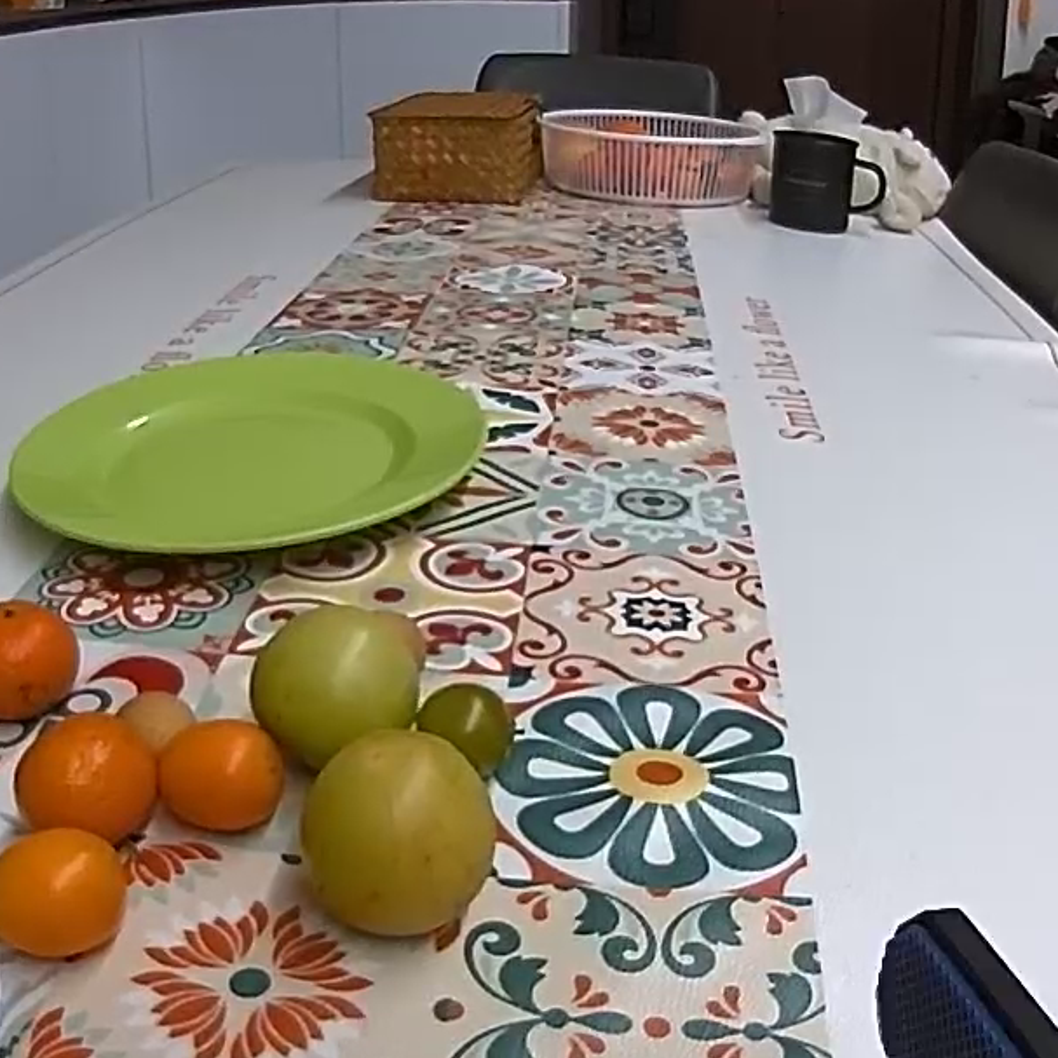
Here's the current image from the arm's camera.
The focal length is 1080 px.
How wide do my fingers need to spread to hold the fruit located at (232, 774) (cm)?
3.6 cm
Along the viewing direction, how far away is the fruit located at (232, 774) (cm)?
28.3 cm
